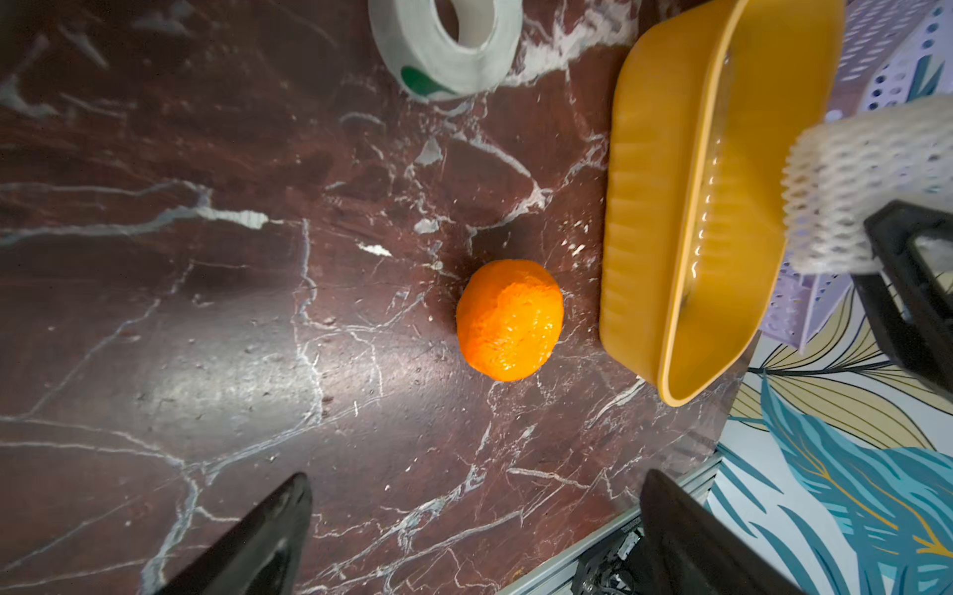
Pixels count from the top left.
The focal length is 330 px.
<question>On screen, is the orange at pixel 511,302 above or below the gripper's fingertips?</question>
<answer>The orange at pixel 511,302 appears above the gripper's fingertips in the 2D image.</answer>
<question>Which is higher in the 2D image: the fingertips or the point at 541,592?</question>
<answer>In the 2D image, the fingertips appear higher than the point at 541,592.</answer>
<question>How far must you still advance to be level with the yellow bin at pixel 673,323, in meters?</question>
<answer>Roughly 0.110 meters ahead of the tips.</answer>
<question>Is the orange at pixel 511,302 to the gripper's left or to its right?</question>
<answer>Right, I think.</answer>
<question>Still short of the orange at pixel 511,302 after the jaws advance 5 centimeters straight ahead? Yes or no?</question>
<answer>yes</answer>
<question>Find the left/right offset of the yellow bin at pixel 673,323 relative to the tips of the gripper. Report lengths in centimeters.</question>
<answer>I'd say 11.9 centimeters to the right.</answer>
